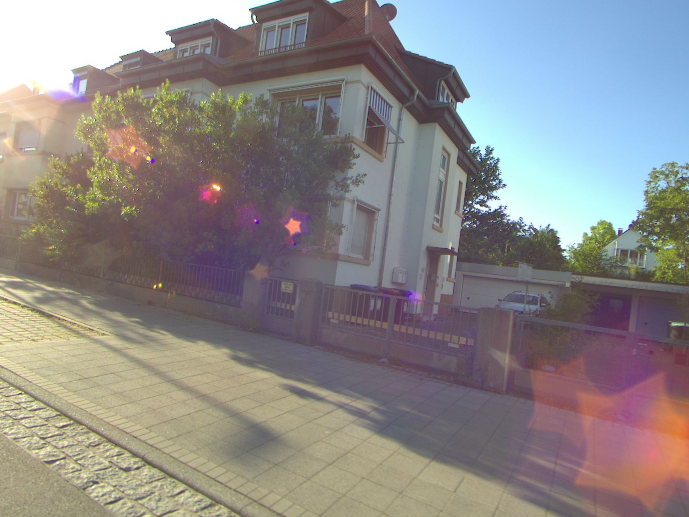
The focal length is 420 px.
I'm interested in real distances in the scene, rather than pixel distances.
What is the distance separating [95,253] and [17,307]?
3789mm

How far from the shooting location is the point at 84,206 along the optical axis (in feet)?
38.4

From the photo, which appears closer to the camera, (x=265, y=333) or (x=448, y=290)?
(x=265, y=333)

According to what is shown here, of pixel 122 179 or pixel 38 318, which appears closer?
pixel 38 318

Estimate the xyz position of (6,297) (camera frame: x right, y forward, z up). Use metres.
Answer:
(-7.08, 8.69, -0.79)

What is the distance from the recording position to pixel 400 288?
14956 mm

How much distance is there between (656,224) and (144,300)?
3247cm

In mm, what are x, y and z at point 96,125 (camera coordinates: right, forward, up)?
(-5847, 9936, 3020)

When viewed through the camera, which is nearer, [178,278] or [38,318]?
[38,318]

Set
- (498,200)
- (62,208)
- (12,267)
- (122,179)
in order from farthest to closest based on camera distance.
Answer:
(498,200), (12,267), (62,208), (122,179)

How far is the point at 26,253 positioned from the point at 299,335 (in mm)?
11316

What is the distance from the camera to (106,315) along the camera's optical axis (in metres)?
8.16

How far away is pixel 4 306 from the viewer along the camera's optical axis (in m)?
8.02

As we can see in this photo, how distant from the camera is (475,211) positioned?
98.9 ft

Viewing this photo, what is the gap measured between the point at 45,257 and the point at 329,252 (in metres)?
9.17

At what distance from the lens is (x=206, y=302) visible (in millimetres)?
9294

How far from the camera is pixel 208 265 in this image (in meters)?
10.9

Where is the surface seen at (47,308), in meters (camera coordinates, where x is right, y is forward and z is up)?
(-5.78, 8.10, -0.93)

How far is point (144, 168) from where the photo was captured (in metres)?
9.30

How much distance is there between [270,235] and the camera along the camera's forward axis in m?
10.4

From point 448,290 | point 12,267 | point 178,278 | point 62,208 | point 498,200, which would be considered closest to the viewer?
point 178,278

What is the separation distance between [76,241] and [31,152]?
10800 millimetres

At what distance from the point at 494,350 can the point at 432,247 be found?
903 cm
